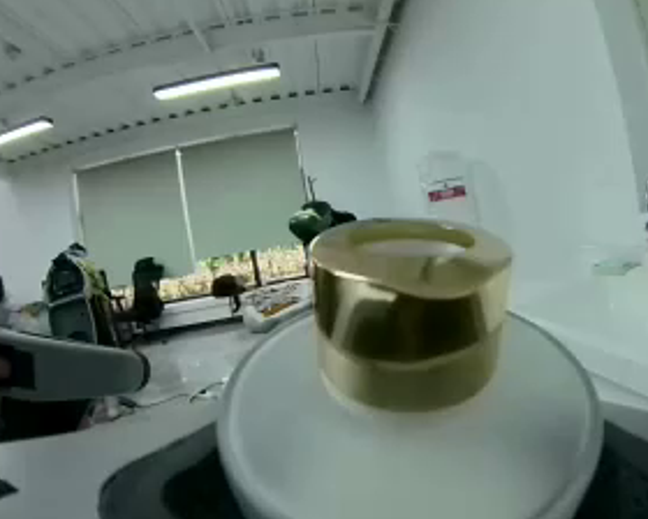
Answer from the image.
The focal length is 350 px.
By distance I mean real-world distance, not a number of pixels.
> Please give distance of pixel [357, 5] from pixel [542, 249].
264 centimetres
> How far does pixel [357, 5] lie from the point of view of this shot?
259 centimetres
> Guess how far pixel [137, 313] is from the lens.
452 centimetres
